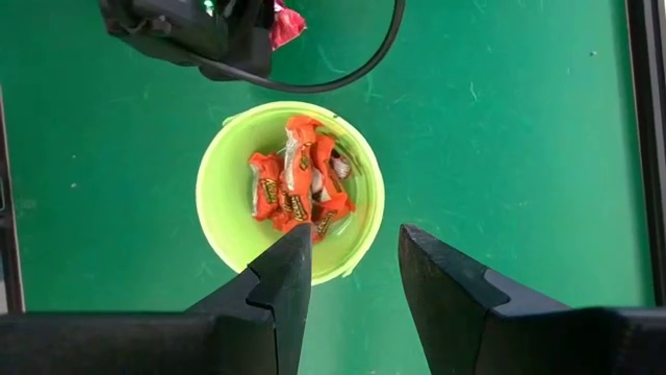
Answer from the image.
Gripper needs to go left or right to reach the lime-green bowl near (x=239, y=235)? Left.
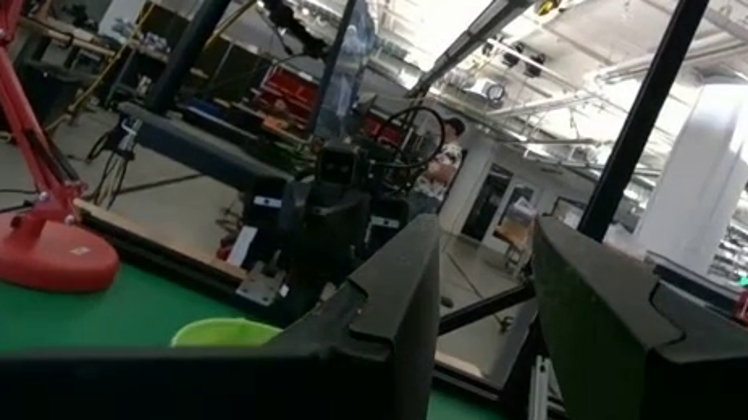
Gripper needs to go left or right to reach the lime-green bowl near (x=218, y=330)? Left.
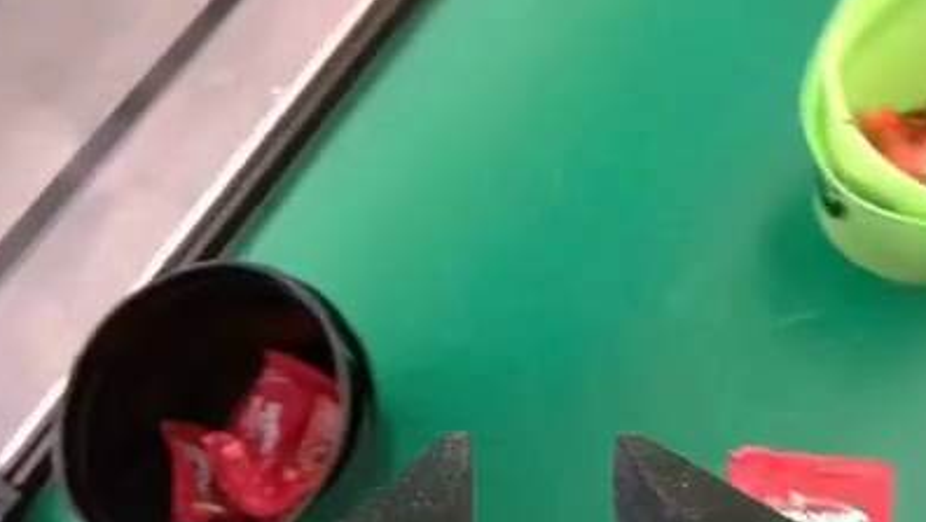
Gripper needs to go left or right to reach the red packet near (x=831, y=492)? Right.
